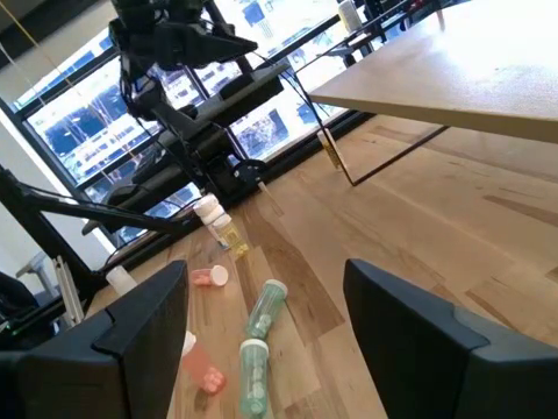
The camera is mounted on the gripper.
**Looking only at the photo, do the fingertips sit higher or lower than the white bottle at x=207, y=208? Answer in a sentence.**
The fingertips are lower in the photo.

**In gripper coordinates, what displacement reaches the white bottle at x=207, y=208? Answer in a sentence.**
The gripper should go 2.0 in to the left, 5.0 in down and 15.6 in forward.

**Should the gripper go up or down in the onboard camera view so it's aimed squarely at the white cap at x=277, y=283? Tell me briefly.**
Go down.

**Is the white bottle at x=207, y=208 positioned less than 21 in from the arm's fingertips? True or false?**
True

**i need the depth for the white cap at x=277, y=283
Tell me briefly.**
Roughly 16.0 in.

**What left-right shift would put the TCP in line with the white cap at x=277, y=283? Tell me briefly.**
Close to 1.3 in to the right.

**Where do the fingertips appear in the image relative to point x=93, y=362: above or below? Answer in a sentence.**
In the image, the fingertips are above point x=93, y=362.

